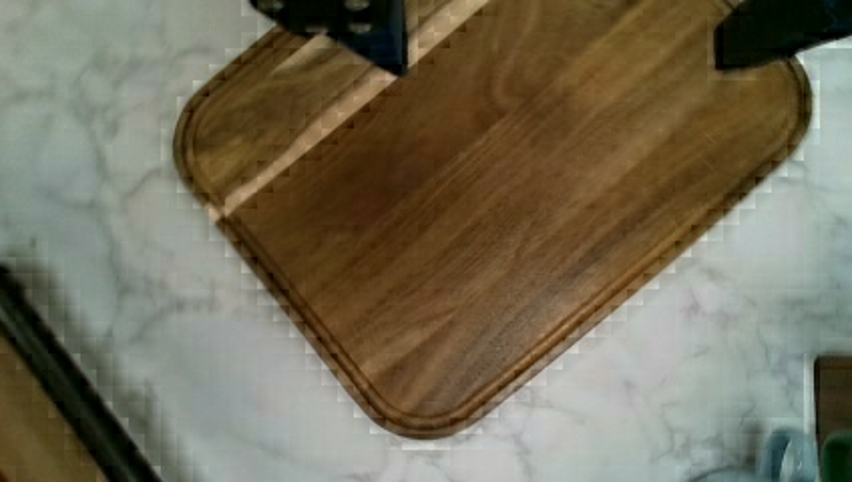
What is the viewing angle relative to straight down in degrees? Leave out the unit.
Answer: 8
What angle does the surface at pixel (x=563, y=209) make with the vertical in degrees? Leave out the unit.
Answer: 90
